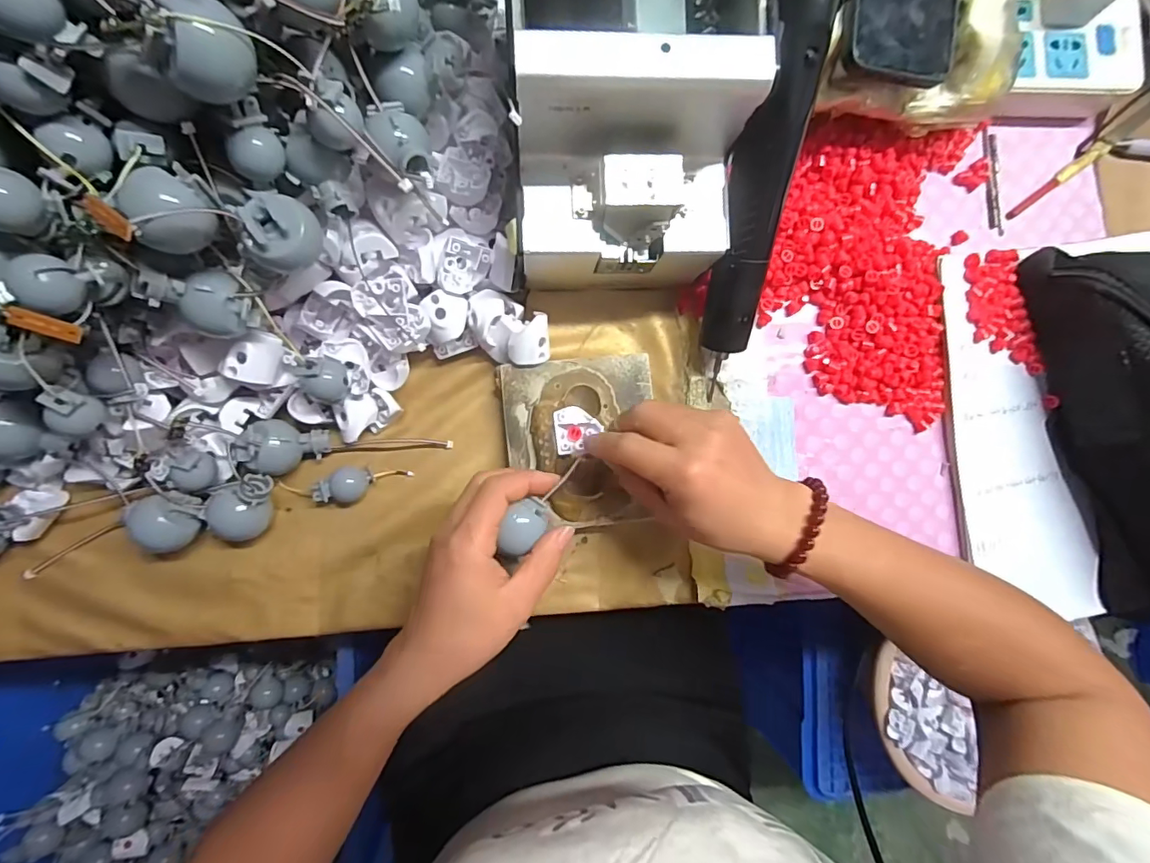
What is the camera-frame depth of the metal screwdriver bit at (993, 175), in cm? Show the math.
Opposite edges: (988, 130), (997, 233)
True span parallel to the image plane ≈ 8.1 cm
Span in the image = √((997 − 988)² + (233 − 130)²) = 103 px
Focal length ≈ 510 px
Depth = focal length × true span ÷ span in the image = 510 × 8.1 ÷ 103 = 40.1 cm
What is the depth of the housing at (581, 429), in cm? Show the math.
Opposite edges: (553, 430), (604, 430)
True span parallel to the image plane ≈ 3.4 cm
Span in the image = 604 − 553 = 51 px
Depth = focal length × true span ÷ span in the image = 510 × 3.4 ÷ 51 = 34.0 cm
